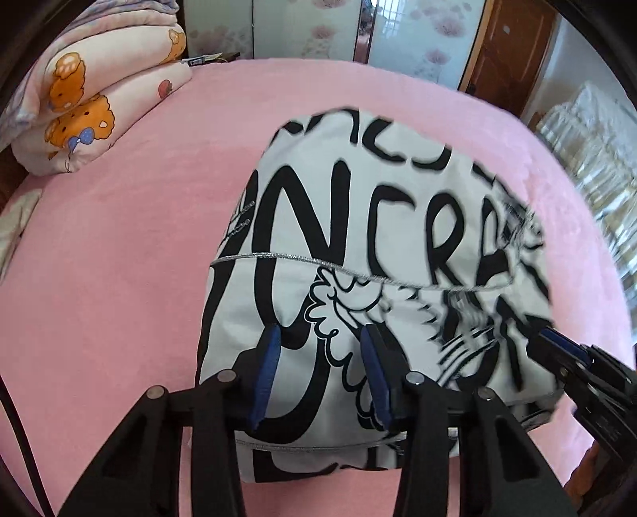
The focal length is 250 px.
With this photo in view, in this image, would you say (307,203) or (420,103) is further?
(420,103)

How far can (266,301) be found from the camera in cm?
9.9

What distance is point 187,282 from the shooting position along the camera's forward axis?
216mm

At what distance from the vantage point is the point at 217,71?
0.63 metres

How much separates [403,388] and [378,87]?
76.3cm

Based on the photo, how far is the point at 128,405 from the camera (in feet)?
0.47

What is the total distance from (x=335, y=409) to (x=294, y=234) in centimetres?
8.0

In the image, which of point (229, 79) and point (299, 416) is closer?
point (299, 416)

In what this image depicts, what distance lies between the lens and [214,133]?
14.53 inches

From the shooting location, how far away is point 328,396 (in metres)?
0.09

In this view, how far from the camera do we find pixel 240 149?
0.34 metres

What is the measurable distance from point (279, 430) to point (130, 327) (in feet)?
0.65

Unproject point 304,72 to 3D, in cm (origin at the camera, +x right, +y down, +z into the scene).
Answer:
(-4.2, -63.0, 59.4)

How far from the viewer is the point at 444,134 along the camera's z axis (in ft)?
1.40

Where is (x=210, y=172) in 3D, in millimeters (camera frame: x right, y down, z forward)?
(-154, -139, 306)

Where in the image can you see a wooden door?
[506, 52]

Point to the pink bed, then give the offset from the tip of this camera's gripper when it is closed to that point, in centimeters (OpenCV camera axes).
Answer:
(119, 278), offset (-22.3, -2.5, 7.8)

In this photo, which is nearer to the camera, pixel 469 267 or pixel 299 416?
pixel 299 416

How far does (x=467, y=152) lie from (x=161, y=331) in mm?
580
